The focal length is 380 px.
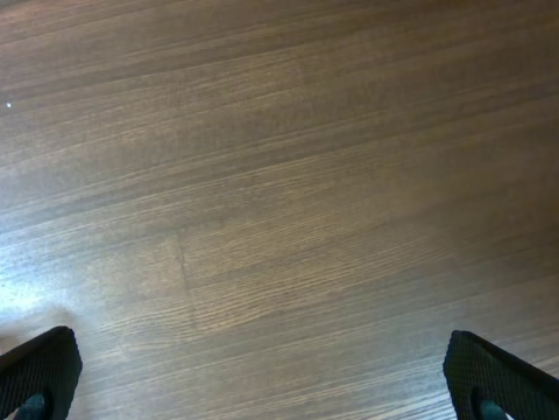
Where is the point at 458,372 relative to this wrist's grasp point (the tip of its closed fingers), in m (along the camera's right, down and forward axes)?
(0.047, 0.004, -0.004)

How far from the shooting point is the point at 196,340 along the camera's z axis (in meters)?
0.36

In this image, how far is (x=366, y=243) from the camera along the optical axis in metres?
0.38

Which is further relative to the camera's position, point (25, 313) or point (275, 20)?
point (275, 20)

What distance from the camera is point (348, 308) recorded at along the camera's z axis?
371 mm

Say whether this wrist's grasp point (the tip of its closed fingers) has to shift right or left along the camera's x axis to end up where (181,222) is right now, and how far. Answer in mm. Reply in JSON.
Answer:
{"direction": "left", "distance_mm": 94}

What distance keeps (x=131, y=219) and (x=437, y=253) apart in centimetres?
30.6

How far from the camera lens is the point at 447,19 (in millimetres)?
411

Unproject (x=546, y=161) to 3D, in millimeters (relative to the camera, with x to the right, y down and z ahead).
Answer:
(275, -50, 399)

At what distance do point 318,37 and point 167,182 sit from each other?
22.0 cm

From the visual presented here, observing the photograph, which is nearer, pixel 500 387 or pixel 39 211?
pixel 500 387

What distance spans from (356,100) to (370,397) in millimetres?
293

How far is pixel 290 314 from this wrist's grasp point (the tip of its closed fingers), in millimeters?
281

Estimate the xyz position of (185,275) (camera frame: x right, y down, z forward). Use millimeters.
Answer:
(-92, 64, 366)

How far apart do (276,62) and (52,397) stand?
373 mm

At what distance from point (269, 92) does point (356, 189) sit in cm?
13.4

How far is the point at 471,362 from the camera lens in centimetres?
8.6

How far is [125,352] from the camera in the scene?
0.35m

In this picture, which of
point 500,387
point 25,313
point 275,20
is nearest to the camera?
point 500,387

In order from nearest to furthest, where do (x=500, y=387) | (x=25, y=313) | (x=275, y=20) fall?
(x=500, y=387) → (x=25, y=313) → (x=275, y=20)

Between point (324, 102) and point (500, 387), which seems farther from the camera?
point (324, 102)

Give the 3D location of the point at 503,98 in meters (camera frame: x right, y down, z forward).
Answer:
(0.235, -0.117, 0.404)

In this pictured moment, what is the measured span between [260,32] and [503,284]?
1.171ft

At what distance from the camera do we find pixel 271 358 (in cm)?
36.2

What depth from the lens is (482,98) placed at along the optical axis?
1.320ft

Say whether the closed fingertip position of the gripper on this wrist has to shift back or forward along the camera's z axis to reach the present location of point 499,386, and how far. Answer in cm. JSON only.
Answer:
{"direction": "back", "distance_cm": 1.9}

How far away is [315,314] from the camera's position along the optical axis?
369 mm
